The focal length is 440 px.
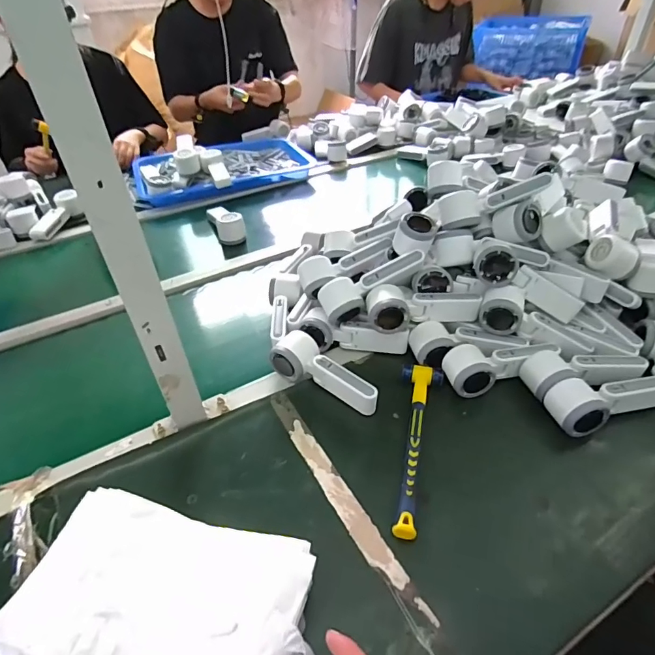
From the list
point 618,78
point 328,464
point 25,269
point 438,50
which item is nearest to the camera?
point 328,464

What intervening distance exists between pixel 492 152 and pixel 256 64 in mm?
742

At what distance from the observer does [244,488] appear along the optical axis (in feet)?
1.711

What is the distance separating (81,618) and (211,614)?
106 millimetres

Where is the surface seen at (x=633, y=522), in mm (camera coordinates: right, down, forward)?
(326, 208, 472)

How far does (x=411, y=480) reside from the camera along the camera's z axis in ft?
1.641

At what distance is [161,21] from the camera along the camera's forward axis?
1.489 metres

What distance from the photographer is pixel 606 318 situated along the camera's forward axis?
26.38 inches

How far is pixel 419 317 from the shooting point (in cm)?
65.6

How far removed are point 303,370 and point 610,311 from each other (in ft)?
1.590

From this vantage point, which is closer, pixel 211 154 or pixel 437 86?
pixel 211 154

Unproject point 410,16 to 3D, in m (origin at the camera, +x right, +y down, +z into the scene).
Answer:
(0.310, -1.160, 1.656)

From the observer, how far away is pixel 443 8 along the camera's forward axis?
1.686m

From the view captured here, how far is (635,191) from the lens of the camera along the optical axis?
1.192 meters

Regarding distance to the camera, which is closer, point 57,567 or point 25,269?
point 57,567

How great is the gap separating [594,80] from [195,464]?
67.64 inches

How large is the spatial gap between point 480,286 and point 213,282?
487mm

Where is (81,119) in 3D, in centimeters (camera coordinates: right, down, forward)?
(-19.0, -16.0, 34.2)

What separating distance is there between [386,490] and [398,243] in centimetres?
36.9

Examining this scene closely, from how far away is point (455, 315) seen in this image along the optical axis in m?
0.652

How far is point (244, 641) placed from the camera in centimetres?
35.8

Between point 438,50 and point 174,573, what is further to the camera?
point 438,50

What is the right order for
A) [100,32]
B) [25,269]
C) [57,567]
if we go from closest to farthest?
1. [57,567]
2. [25,269]
3. [100,32]
